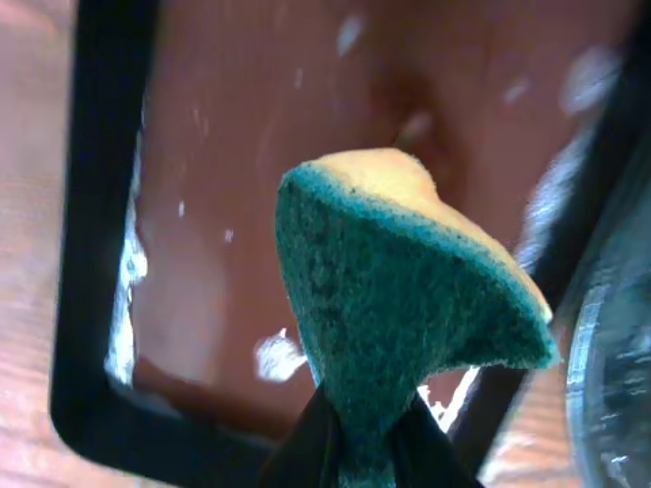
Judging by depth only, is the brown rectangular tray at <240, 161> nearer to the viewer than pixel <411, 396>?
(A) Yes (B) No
B
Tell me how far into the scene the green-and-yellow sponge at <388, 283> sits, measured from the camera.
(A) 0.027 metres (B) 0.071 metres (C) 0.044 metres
B
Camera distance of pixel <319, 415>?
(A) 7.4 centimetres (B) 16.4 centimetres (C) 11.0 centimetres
A
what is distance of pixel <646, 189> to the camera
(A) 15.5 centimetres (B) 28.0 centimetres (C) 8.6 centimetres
A
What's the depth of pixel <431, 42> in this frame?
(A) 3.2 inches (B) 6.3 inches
B
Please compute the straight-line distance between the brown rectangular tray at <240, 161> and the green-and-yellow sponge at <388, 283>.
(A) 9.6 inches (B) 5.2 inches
B
